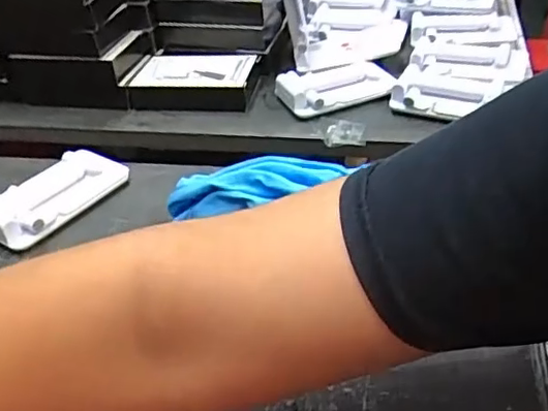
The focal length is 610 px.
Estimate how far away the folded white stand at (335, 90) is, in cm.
59.1
